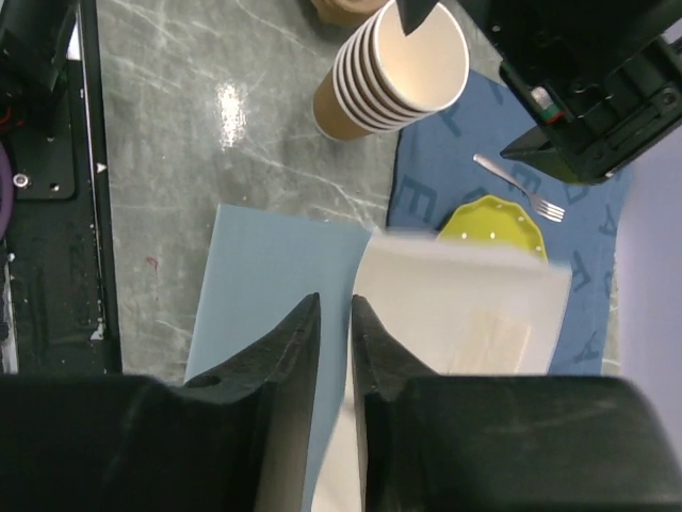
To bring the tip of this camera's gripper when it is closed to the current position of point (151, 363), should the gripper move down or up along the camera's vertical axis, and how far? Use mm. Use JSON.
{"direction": "down", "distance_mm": 81}

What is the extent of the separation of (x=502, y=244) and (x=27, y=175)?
509 millimetres

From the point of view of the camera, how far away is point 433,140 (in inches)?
19.78

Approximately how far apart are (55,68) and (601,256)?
27.52 inches

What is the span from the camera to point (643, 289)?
64.9 centimetres

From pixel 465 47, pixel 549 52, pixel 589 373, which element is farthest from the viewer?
pixel 589 373

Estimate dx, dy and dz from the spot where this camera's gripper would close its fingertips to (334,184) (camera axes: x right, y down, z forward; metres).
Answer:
(-0.011, -0.094, 0.306)

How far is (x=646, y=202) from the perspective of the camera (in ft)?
2.099

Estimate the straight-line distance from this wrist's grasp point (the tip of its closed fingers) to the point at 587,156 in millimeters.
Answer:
112

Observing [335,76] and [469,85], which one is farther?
[469,85]

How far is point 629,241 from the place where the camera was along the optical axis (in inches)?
26.16

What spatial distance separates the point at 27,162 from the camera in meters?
0.333

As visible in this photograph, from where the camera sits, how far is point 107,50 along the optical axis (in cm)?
36.3

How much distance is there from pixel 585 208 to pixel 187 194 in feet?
1.826

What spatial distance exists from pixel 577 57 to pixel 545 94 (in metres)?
0.015

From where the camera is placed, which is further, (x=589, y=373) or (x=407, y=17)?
(x=589, y=373)

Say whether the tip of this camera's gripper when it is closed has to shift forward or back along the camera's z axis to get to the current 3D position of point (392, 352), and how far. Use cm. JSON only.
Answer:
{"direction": "back", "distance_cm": 5.5}

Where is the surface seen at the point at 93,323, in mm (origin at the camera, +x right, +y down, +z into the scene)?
(-220, 60, 357)

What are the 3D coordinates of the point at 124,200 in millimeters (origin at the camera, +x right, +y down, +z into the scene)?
(-199, -48, 369)

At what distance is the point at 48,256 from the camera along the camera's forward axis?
0.342 metres

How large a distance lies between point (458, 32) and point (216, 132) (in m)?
0.234

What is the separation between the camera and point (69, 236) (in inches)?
13.74

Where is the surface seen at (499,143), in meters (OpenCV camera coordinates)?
(0.198, -0.145, 0.549)

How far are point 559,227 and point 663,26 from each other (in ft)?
1.678

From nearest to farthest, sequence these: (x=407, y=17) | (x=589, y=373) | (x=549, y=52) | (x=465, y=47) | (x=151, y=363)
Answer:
(x=549, y=52) < (x=407, y=17) < (x=465, y=47) < (x=151, y=363) < (x=589, y=373)

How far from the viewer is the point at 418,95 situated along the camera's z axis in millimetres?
316
